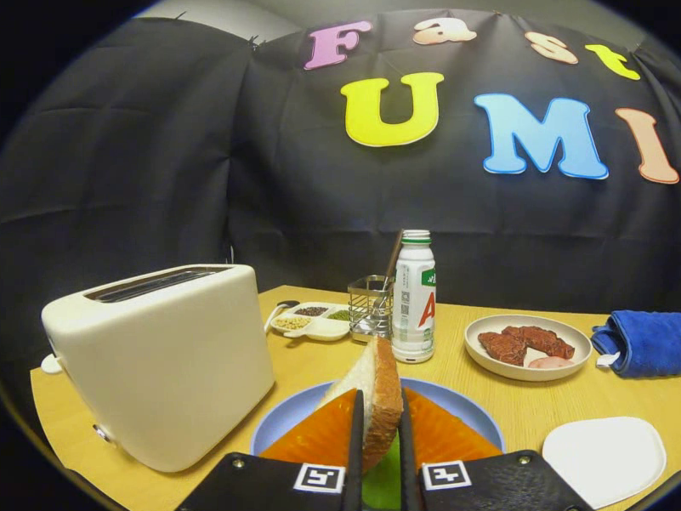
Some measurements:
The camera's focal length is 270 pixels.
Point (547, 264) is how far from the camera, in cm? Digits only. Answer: 54.9
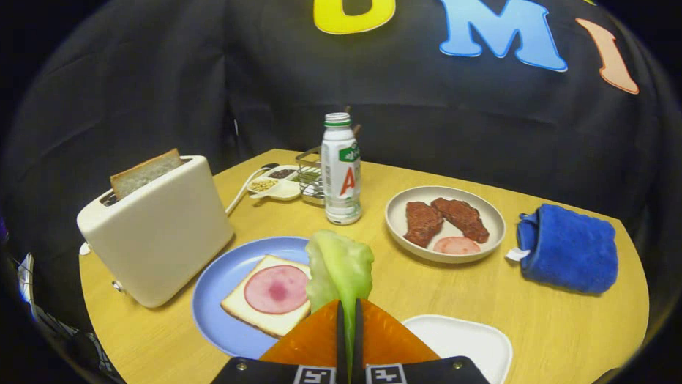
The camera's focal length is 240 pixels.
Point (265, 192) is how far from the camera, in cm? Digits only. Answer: 49.7
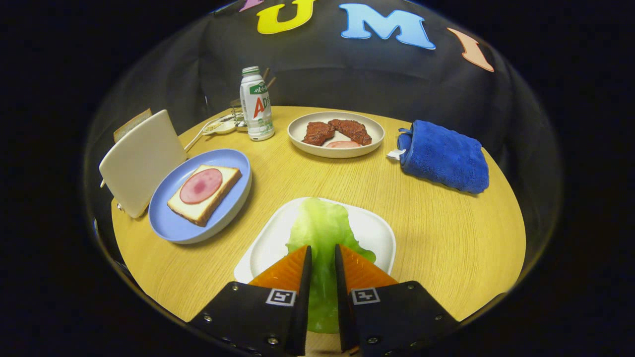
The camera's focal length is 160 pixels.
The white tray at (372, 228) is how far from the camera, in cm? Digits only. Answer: 17.4
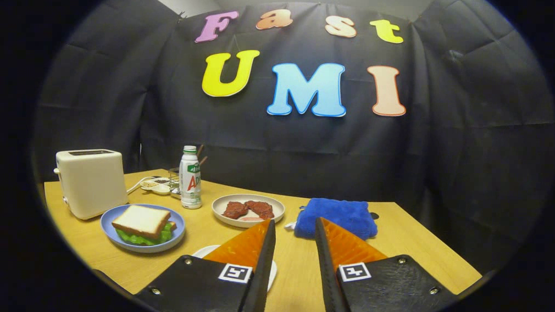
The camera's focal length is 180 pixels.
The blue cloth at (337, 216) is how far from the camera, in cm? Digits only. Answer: 37.8
